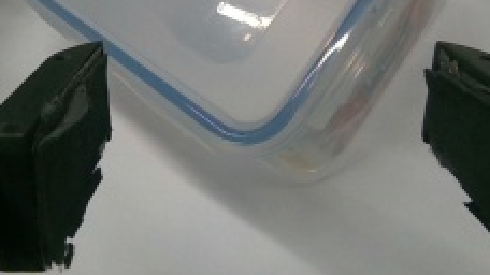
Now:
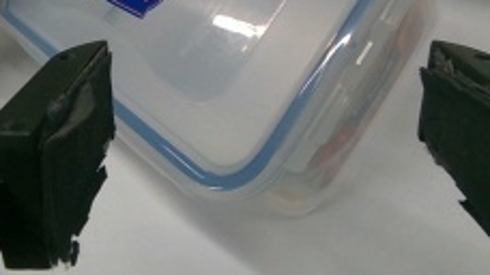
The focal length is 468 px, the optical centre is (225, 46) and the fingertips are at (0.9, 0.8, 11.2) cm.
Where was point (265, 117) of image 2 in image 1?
[286, 78]
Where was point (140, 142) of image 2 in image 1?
[162, 102]
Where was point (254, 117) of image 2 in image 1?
[275, 78]
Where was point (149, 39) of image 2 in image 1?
[171, 7]
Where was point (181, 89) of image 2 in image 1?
[203, 53]
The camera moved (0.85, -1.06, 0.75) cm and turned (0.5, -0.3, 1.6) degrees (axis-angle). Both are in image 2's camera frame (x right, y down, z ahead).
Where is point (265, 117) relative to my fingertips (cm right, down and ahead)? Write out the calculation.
Match in image 1: (286, 78)
Lens distortion: small
With the camera's turn undone = (286, 78) rotated by (-0.5, 0.3, -1.6) degrees = (289, 80)
Disparity in y = 80 - 117 = -37 px
Pixels from centre = 80 - 46 = 34 px
Depth = (focal length * move down - pixels from centre * move ahead) / disparity = (468 * (-1.06) - 34 * 0.75) / (-37) = (-496.08 - 25.5) / (-37) = -521.58 / (-37) = 14.1 cm
Right of the camera = (x - centre x) * depth / focal length = (265 - 225) * 14.1 / 468 = 1.2 cm
Down from the camera = (y - centre y) * depth / focal length = (117 - 46) * 14.1 / 468 = 2.1 cm
Offset = (right, down, depth) - fingertips = (1.2, 2.1, 14.1) - (0.9, 0.8, 11.2) = (0.3, 1.3, 2.9) cm
Between the fingers? no
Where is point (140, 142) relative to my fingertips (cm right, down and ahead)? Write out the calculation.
Match in image 1: (162, 102)
Lens distortion: small
With the camera's turn undone = (162, 102) rotated by (-0.5, 0.3, -1.6) degrees = (166, 108)
Disparity in y = 108 - 142 = -34 px
Pixels from centre = 108 - 46 = 62 px
Depth = (focal length * move down - pixels from centre * move ahead) / disparity = (468 * (-1.06) - 62 * 0.75) / (-34) = (-496.08 - 46.5) / (-34) = -542.58 / (-34) = 16.0 cm
Right of the camera = (x - centre x) * depth / focal length = (140 - 225) * 16.0 / 468 = -2.9 cm
Down from the camera = (y - centre y) * depth / focal length = (142 - 46) * 16.0 / 468 = 3.3 cm
Offset = (right, down, depth) - fingertips = (-2.9, 3.3, 16.0) - (0.9, 0.8, 11.2) = (-3.8, 2.5, 4.8) cm
Between the fingers? no
